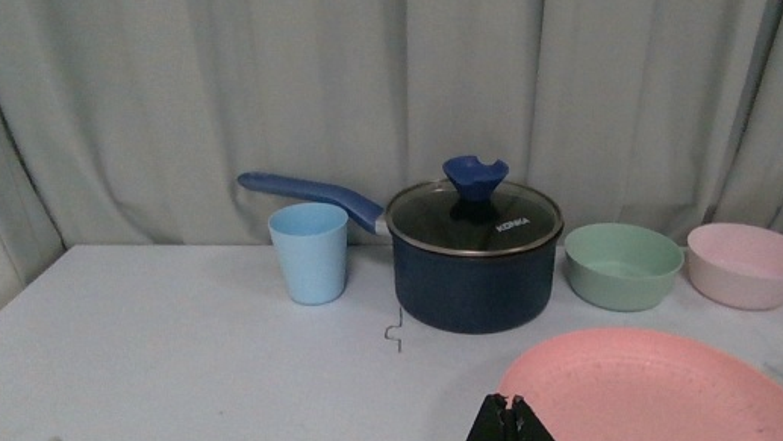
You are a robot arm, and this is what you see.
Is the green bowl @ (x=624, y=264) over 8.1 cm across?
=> yes
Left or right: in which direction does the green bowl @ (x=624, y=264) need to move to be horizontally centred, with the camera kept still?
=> left
